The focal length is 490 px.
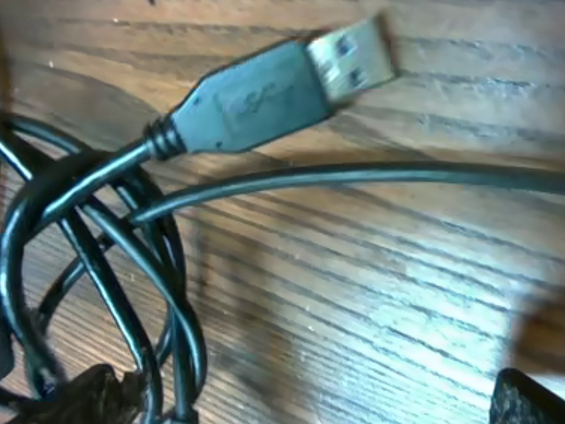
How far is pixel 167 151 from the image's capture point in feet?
0.323

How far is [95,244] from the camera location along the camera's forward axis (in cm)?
11.3

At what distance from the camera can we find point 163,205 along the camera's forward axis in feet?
0.378

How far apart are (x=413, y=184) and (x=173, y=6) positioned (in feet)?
0.220

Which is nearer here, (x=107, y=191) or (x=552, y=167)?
(x=552, y=167)

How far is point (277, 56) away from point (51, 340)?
0.153 meters

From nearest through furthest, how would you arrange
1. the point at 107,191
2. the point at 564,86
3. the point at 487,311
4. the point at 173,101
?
1. the point at 564,86
2. the point at 487,311
3. the point at 173,101
4. the point at 107,191

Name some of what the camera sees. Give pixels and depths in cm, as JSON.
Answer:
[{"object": "USB plug", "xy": [274, 87], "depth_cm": 9.3}]

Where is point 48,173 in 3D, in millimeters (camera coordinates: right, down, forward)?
(-47, -8, 102)

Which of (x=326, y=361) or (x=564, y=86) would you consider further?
(x=326, y=361)

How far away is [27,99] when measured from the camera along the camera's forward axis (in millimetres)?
149

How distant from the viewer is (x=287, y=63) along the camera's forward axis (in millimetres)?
91

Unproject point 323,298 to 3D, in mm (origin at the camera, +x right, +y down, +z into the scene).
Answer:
(10, 21, 118)

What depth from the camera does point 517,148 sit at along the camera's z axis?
3.34 inches

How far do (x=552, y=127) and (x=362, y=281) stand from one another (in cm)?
5.1

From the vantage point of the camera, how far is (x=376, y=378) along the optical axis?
11.8cm

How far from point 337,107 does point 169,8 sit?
0.153ft

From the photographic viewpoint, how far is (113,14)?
0.121 meters
